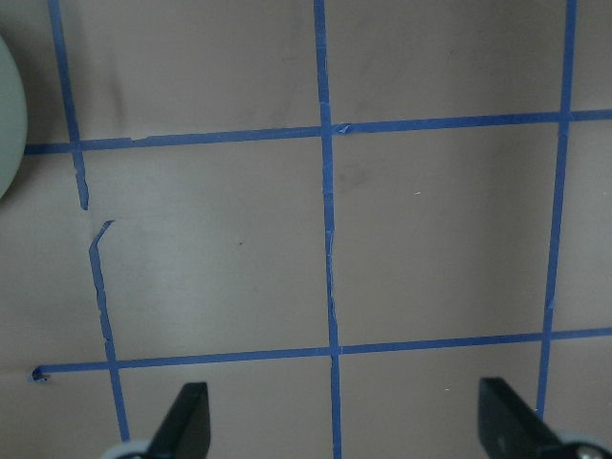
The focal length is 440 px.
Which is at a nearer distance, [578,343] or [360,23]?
[360,23]

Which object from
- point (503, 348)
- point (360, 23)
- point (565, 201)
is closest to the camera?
point (360, 23)

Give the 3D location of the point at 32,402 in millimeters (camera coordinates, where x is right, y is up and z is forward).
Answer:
(-310, -195, 498)

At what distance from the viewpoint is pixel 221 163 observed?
442mm

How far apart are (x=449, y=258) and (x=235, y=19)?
1.045 ft

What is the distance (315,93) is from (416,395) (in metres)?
0.351

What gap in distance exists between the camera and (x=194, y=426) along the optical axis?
128 millimetres

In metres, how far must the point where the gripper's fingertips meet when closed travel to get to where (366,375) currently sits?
0.361

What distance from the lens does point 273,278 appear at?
0.471 meters

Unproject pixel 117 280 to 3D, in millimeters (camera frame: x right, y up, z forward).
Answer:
(-201, -54, 467)

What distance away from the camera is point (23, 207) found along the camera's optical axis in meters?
0.446

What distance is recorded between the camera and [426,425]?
1.702 ft

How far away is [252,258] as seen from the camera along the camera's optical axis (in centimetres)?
46.6

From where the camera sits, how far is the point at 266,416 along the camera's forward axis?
0.510 meters

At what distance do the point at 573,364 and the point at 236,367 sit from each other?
1.254 feet

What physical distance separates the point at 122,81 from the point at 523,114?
39.0cm

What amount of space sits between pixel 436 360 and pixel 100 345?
371 millimetres

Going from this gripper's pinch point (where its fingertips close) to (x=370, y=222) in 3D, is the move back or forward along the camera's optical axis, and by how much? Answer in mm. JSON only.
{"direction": "forward", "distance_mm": 299}

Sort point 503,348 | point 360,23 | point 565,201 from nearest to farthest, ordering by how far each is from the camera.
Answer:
1. point 360,23
2. point 565,201
3. point 503,348

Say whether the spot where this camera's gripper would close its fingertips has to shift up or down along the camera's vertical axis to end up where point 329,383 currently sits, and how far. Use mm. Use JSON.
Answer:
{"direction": "down", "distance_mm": 117}

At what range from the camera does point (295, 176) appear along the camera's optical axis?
446 millimetres

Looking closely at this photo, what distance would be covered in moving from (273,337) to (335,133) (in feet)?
0.746

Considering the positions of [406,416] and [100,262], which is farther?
[406,416]

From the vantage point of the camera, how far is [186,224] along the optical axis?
455 mm

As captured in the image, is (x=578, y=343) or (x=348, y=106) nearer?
(x=348, y=106)

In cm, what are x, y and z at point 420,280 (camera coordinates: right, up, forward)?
(12.0, -5.5, 47.6)

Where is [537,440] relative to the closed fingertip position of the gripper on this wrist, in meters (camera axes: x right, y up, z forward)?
(0.045, 0.005, -0.051)
